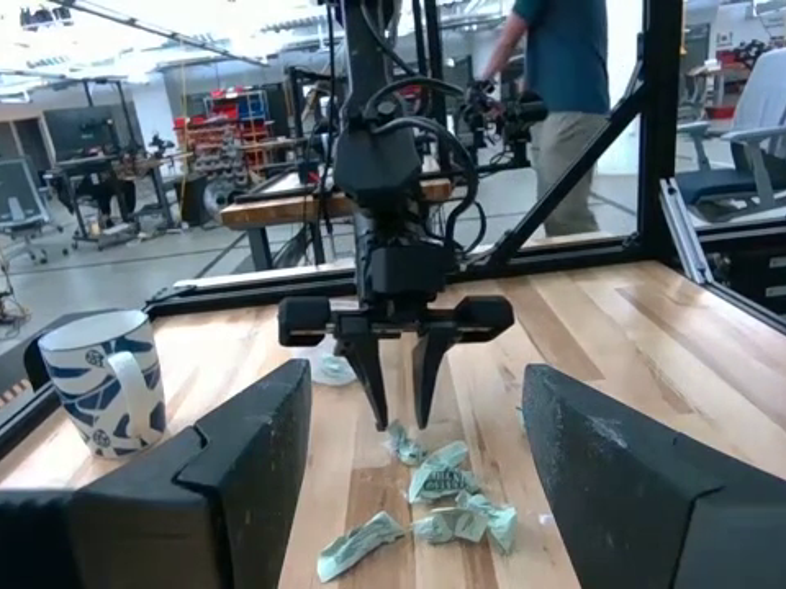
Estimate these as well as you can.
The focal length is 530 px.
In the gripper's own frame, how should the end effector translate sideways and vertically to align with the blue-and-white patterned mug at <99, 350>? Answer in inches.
left by 8.8, down by 4.7
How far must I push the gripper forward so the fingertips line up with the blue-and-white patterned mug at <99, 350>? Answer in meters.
0.268
